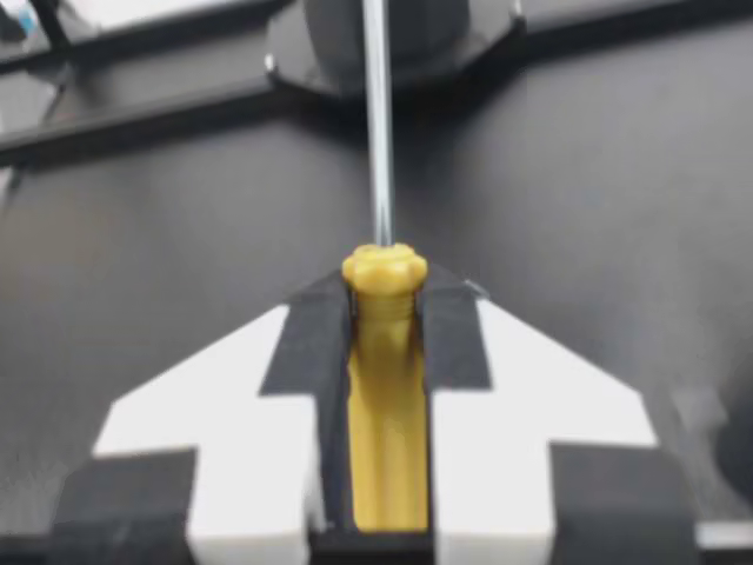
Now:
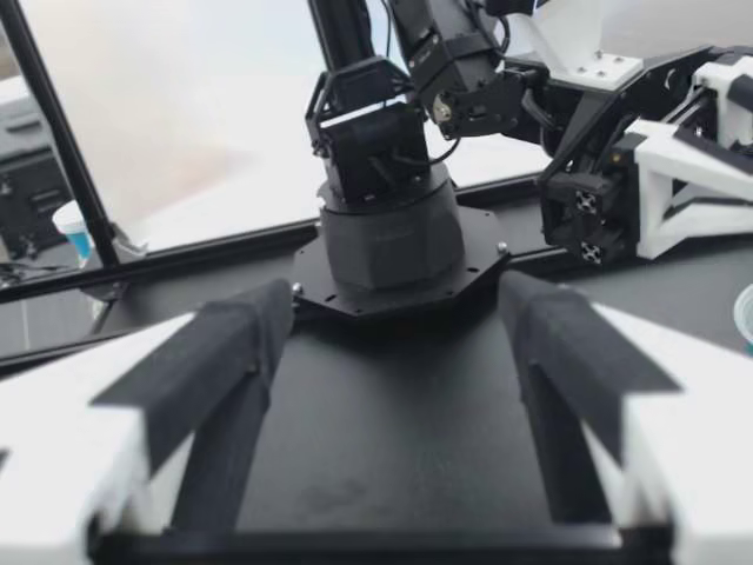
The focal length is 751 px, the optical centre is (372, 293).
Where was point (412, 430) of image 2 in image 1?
[407, 227]
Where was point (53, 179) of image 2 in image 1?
out of view
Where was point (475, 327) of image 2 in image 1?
[482, 109]
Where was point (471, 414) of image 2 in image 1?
[476, 208]
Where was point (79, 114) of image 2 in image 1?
out of view
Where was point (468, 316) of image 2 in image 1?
[474, 95]
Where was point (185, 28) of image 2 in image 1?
out of view
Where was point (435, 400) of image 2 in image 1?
[434, 193]
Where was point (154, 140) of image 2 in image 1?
out of view
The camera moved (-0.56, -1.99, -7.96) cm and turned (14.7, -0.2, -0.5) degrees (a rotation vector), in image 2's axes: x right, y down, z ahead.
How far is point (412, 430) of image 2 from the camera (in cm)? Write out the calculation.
In image 1: (407, 227)
Lens distortion: small
Corrected for the turn = (407, 227) rotated by (-14.7, 0.2, 0.5) degrees = (410, 421)
Shift in y = 421 - 430 = -9 px, too small to triangulate
Estimated depth ≈ 52.8 cm
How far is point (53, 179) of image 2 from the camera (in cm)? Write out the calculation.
In image 1: out of view, so can't triangulate
Estimated depth ≈ 287.4 cm
